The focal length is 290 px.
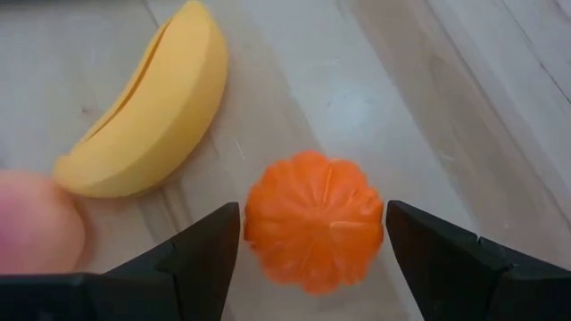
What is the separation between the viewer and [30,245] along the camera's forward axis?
10.1cm

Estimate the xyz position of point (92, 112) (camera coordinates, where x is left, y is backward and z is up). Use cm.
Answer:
(9.4, -14.0, 2.4)

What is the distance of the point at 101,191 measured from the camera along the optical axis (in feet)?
0.36

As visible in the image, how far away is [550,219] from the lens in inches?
4.89

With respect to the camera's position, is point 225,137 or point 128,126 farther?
point 225,137

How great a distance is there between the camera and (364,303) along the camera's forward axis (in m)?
0.12

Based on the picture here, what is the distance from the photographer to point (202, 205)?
0.433ft

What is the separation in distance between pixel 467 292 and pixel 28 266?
0.449 ft

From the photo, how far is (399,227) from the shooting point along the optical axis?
9.6 cm

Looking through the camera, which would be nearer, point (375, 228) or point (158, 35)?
point (375, 228)

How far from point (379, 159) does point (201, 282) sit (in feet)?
0.30

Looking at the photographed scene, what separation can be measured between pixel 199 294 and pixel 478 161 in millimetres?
126

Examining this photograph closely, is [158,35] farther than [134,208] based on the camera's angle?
No

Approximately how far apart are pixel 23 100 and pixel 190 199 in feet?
0.32

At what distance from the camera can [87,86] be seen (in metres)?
0.14

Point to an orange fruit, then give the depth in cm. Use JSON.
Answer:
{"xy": [311, 229], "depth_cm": 8.9}

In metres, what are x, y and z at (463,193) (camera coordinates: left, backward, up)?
(-0.078, -0.127, -0.014)

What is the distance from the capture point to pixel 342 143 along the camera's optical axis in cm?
13.3
